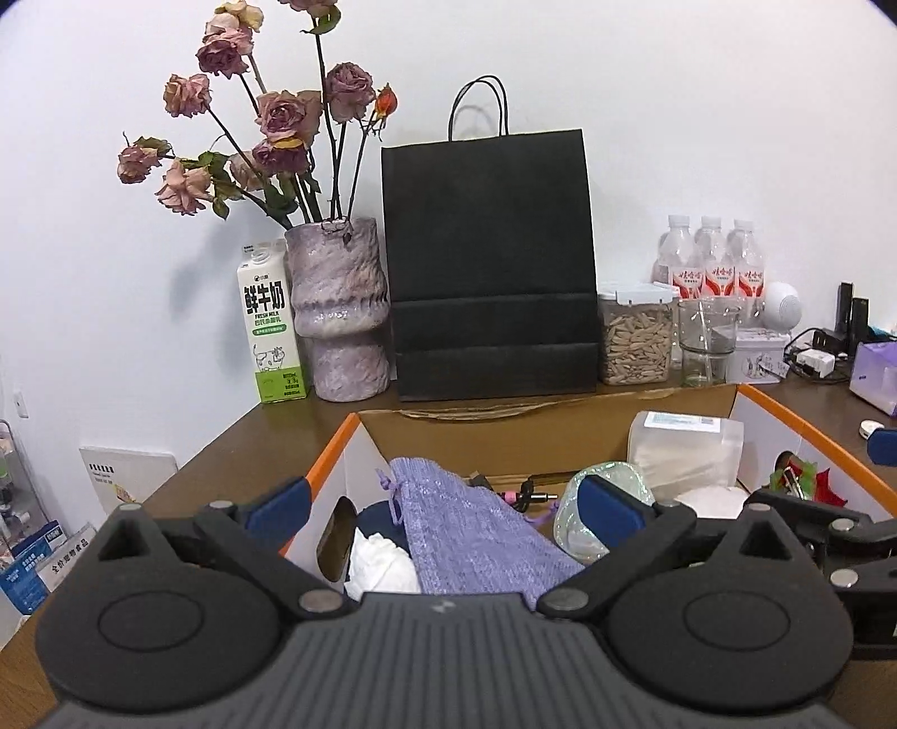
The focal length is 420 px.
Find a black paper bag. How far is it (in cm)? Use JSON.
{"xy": [490, 257], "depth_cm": 48.9}
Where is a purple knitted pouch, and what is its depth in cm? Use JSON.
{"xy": [471, 545], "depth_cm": 18.9}
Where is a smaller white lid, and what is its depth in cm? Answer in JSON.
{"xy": [630, 294], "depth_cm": 47.3}
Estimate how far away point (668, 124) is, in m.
0.492
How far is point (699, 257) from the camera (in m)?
0.521
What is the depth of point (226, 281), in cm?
65.0
